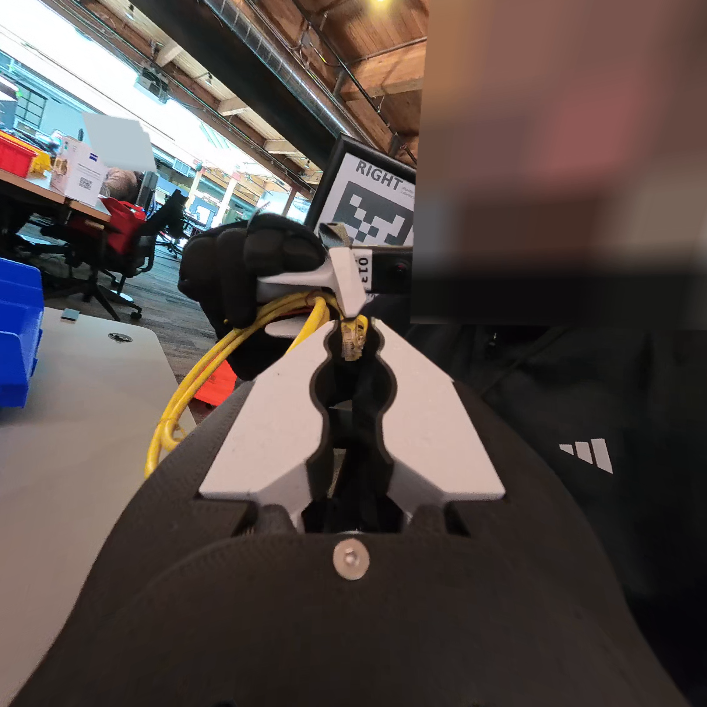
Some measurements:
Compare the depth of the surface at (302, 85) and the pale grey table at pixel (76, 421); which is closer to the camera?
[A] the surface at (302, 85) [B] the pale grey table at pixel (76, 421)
B
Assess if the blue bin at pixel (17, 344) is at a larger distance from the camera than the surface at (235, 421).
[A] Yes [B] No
A
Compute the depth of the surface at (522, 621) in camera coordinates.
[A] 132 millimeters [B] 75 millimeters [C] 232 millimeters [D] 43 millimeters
D
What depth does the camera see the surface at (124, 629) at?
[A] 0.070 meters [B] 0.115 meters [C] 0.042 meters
C
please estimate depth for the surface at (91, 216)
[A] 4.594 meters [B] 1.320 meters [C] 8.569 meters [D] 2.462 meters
B
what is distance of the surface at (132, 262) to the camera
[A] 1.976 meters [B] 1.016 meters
A
